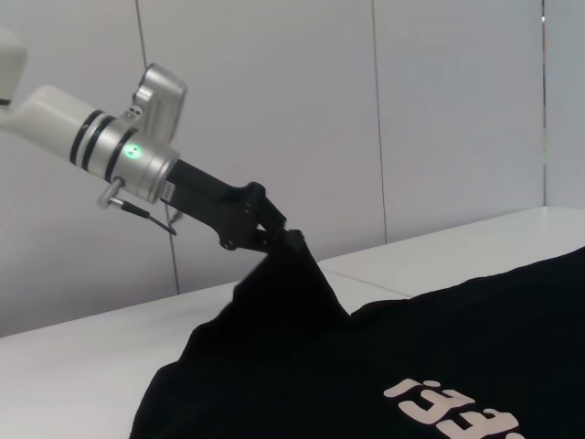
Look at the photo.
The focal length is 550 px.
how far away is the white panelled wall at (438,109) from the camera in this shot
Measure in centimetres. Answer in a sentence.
The distance between the lens and the white panelled wall at (438,109) is 103.0 cm.
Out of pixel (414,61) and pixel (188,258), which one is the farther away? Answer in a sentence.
Ranking pixel (414,61) and pixel (188,258) by depth, the farther comes out as pixel (414,61).
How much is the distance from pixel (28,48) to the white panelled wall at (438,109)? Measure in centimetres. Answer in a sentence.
Measured in 3D, the distance from pixel (28,48) to the white panelled wall at (438,109) is 68.1 cm.
